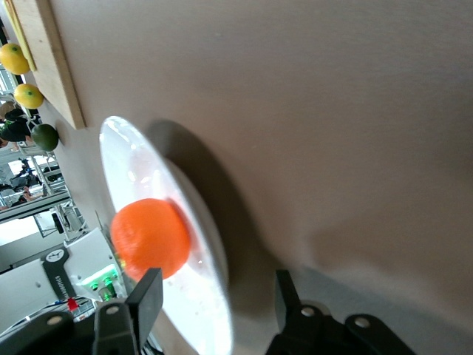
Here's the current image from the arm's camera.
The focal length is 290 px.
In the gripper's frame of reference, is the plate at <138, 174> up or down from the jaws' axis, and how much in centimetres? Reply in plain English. Moving 5.1 centimetres up aligns it.
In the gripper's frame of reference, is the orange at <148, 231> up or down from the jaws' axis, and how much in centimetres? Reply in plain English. Moving 1.2 centimetres up aligns it.
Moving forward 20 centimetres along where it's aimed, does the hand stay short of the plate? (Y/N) N.
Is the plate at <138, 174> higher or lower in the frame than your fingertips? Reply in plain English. The plate at <138, 174> is higher in the frame.
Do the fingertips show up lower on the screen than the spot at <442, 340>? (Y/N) N.
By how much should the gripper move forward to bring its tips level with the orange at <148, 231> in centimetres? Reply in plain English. 6.2 centimetres along the approach axis.
